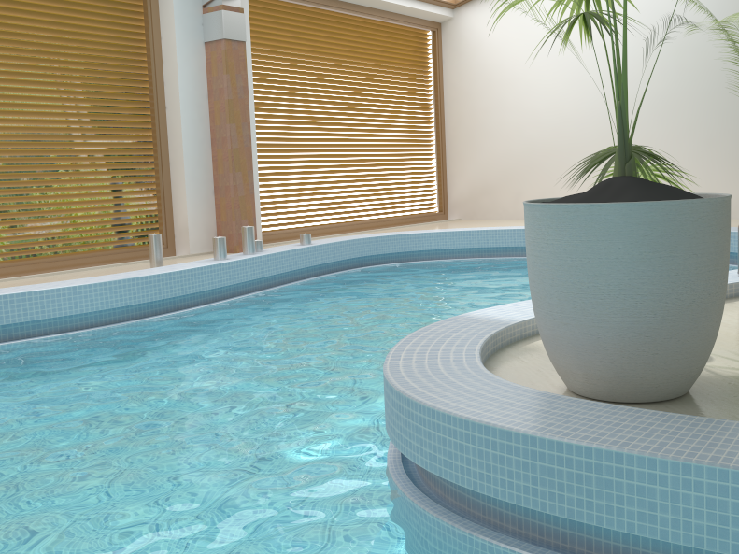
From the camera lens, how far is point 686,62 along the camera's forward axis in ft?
34.2

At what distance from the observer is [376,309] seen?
20.5 feet

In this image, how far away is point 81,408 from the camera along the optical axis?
3867 millimetres

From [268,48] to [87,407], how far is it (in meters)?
7.02

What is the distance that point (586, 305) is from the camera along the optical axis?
8.27 feet

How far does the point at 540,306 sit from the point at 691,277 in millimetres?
481

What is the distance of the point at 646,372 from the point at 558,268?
0.41 meters

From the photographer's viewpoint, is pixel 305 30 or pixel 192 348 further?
pixel 305 30

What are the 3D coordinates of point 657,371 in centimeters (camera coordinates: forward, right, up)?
(253, 88, -29)

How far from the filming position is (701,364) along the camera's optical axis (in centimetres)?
260

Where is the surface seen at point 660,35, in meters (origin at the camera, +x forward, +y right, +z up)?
(10.56, 3.77, 3.12)

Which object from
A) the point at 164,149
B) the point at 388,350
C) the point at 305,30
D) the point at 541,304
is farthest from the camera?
the point at 305,30

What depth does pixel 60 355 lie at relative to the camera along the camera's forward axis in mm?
5112

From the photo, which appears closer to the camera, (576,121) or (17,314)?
(17,314)

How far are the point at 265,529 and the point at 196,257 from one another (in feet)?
20.4

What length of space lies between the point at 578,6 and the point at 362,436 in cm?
229

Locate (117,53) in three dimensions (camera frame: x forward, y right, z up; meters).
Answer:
(8.32, -2.53, 2.24)

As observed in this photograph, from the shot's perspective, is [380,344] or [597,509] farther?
[380,344]

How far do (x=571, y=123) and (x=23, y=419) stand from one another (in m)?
9.29

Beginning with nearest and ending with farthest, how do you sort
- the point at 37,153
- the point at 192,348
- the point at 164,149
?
the point at 192,348 → the point at 37,153 → the point at 164,149

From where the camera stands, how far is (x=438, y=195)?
12784 mm

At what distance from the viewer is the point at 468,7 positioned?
1220 centimetres

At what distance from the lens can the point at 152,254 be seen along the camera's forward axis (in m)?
7.25
